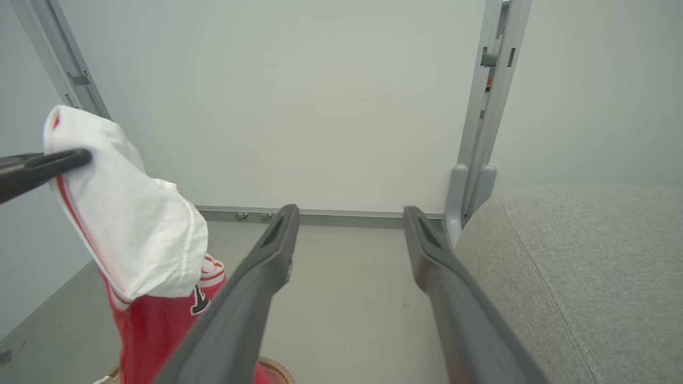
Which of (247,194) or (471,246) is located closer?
(471,246)

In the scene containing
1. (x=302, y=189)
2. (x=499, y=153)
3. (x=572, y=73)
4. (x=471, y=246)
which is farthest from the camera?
(x=302, y=189)

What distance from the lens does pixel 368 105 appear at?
1.953ft

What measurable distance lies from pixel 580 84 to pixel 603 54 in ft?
0.204

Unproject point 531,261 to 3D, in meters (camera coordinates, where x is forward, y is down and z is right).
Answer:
(0.270, 0.074, 0.200)

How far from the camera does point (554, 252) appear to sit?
263 mm

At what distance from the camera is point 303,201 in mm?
766

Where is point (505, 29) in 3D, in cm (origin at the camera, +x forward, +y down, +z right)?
(48.6, -31.0, 31.4)

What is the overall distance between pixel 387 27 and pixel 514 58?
261mm

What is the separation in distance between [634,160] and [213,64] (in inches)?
38.88

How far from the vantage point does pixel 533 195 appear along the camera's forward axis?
34.9cm

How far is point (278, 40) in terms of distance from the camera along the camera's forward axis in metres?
0.544

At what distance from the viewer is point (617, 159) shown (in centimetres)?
56.9

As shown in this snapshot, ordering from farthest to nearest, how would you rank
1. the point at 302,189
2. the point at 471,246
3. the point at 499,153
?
the point at 302,189
the point at 499,153
the point at 471,246

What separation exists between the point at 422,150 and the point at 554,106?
0.931 feet

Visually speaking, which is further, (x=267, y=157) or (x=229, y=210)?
(x=229, y=210)

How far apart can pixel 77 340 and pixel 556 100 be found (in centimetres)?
117.0

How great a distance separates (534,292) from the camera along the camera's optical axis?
248 mm

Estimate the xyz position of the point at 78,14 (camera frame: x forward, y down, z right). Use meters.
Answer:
(0.551, -0.407, -0.605)

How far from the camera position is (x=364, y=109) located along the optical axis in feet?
1.970

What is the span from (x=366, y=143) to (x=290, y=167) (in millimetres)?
216

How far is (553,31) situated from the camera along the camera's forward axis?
469 millimetres

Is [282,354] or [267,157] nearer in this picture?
[282,354]
